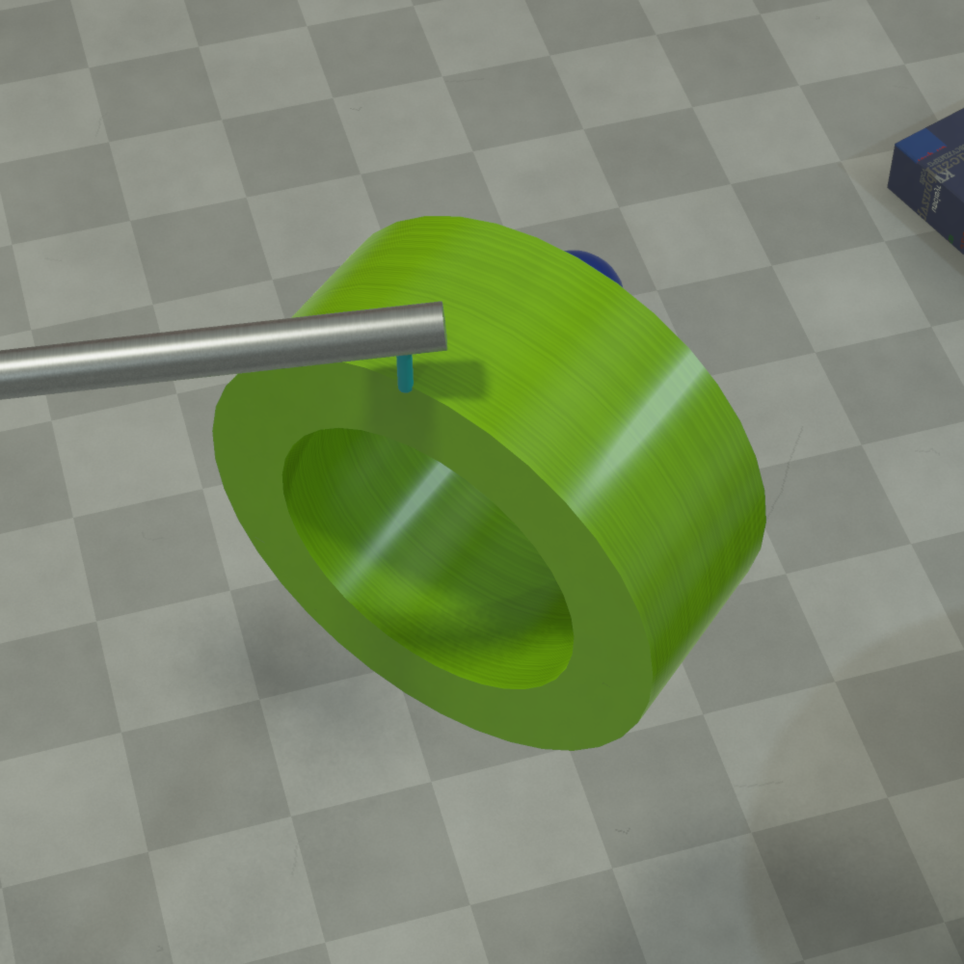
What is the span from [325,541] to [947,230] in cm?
53.2

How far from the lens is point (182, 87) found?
3.502 ft

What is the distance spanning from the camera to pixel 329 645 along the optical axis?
2.872 feet

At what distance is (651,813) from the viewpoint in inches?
32.67

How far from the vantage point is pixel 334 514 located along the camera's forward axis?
0.54 metres

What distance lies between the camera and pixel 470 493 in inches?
22.15

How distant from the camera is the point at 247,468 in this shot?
20.64 inches

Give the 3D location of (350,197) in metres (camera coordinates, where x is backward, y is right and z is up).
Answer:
(-1.023, -0.057, 0.124)

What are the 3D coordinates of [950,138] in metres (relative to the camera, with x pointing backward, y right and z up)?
(-1.004, 0.200, 0.147)

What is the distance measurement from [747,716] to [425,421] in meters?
0.41

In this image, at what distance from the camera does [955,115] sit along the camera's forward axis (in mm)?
1013

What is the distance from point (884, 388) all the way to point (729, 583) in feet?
1.52

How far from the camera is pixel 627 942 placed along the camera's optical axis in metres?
0.80

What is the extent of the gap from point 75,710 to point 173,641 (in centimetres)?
4.5

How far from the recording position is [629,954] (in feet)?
2.61

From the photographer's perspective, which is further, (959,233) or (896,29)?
(896,29)

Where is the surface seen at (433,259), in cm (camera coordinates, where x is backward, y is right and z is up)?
(-49.0, -1.0, 4.6)

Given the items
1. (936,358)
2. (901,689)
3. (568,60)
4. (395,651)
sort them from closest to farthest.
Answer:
1. (395,651)
2. (901,689)
3. (936,358)
4. (568,60)

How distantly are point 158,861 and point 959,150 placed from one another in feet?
1.49

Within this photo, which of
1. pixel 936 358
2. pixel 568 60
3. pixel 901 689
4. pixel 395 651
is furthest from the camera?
pixel 568 60

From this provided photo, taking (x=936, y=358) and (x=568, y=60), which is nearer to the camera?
(x=936, y=358)

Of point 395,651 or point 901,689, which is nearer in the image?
point 395,651

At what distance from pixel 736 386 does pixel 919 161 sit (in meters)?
0.13
